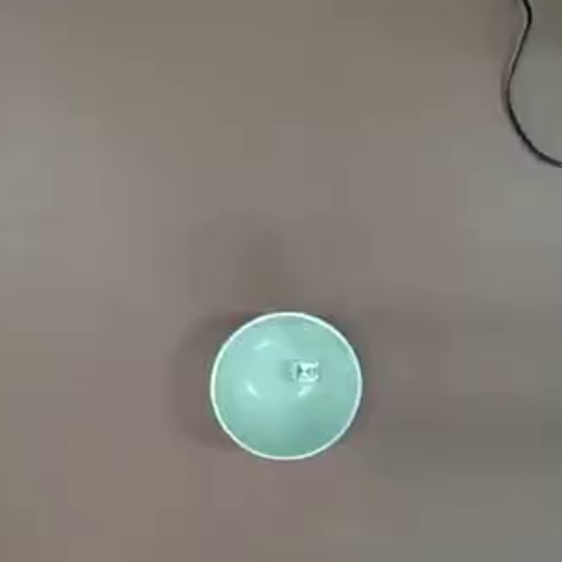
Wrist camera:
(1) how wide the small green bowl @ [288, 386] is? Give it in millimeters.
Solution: 126 millimeters.
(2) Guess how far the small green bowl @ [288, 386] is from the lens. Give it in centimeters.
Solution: 61.4 centimeters.
